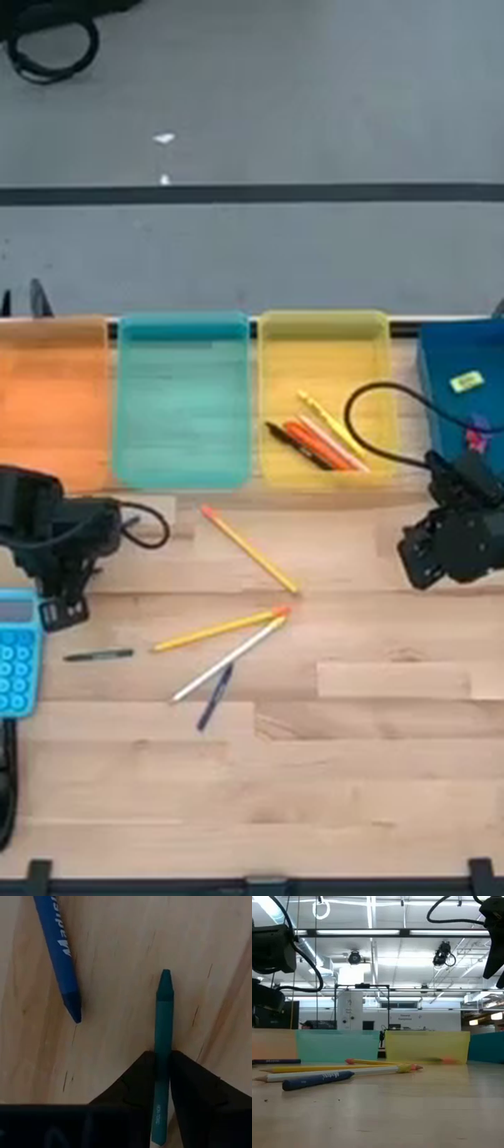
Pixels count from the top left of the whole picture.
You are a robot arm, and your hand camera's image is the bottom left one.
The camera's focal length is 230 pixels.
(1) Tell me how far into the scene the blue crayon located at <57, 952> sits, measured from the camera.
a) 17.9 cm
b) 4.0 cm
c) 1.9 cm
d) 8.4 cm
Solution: d
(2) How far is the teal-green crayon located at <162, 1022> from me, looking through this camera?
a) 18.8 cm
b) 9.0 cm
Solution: b
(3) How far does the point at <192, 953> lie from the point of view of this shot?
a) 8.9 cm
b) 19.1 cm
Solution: a
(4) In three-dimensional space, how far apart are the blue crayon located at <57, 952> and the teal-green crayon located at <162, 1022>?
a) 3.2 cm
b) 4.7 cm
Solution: b
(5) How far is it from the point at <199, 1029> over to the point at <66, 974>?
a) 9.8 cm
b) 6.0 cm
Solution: b
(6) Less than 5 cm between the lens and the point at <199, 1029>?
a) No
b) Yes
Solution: a
